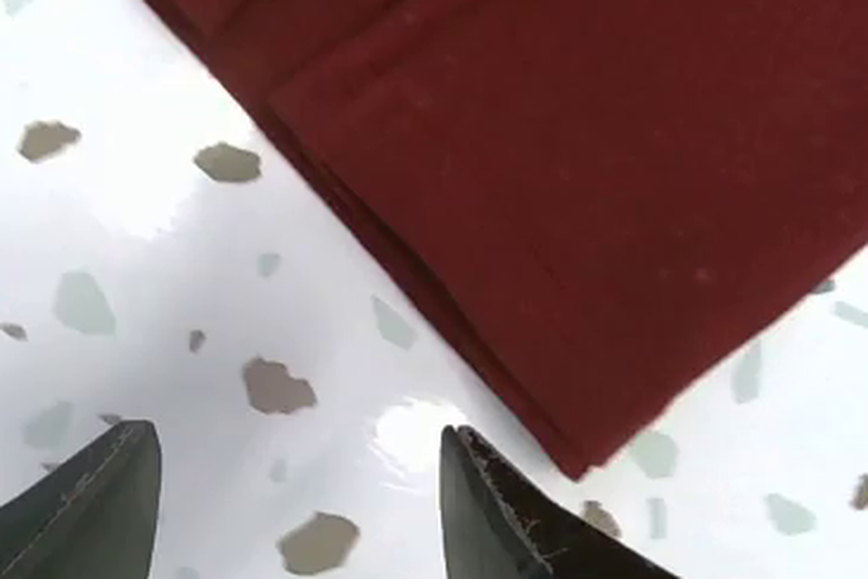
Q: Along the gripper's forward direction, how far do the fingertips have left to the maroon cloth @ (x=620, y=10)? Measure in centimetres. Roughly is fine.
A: Approx. 9 cm
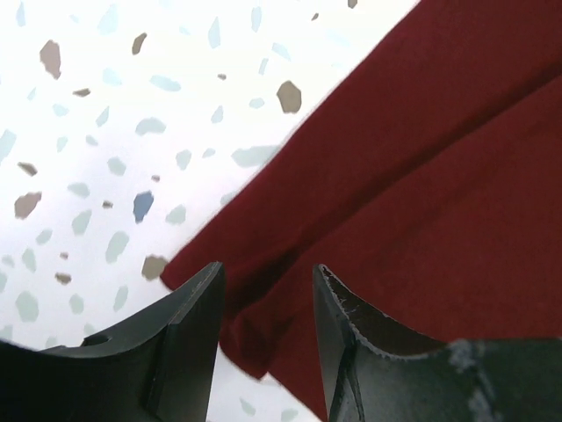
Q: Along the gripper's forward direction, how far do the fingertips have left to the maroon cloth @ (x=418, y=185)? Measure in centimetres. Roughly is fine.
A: Approx. 6 cm
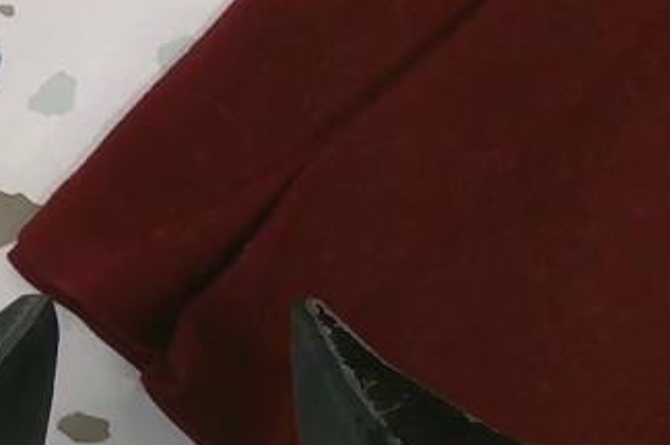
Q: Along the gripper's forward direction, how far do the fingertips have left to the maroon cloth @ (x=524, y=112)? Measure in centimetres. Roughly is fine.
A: Approx. 6 cm
